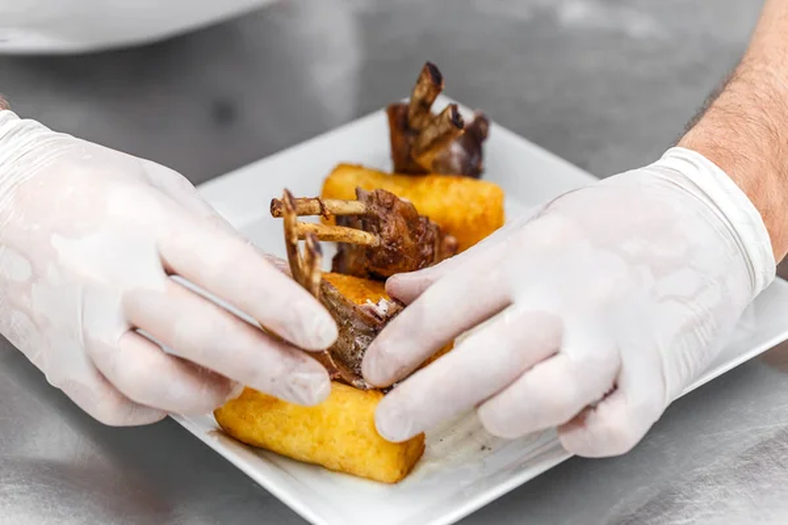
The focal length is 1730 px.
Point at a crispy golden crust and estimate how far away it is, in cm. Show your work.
Location: (322, 432)
Endpoints: (217, 411), (422, 453)
Span in pixels = sqrt((422 - 217)^2 + (453 - 411)^2) = 209 px
True span: about 8.7 cm
Depth = focal length * true span / span in pixels = 1730 * 8.7 / 209 = 72.0 cm
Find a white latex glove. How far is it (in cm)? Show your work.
Location: (581, 310)
Endpoints: (380, 404), (762, 223)
Span in pixels = sqrt((762 - 380)^2 + (404 - 223)^2) = 423 px
True span: about 16.9 cm
Depth = focal length * true span / span in pixels = 1730 * 16.9 / 423 = 69.1 cm
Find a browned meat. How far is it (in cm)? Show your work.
Location: (335, 302)
Endpoints: (283, 197), (369, 386)
Span in pixels = sqrt((369 - 283)^2 + (386 - 197)^2) = 208 px
True span: about 8.9 cm
Depth = focal length * true span / span in pixels = 1730 * 8.9 / 208 = 74.0 cm
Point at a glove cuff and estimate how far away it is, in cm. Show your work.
Location: (729, 211)
Endpoints: (682, 147), (775, 274)
Span in pixels = sqrt((775 - 682)^2 + (274 - 147)^2) = 157 px
True span: about 6.7 cm
Depth = focal length * true span / span in pixels = 1730 * 6.7 / 157 = 73.8 cm
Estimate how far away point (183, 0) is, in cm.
93.1
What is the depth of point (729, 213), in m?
0.73
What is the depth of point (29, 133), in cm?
75.6
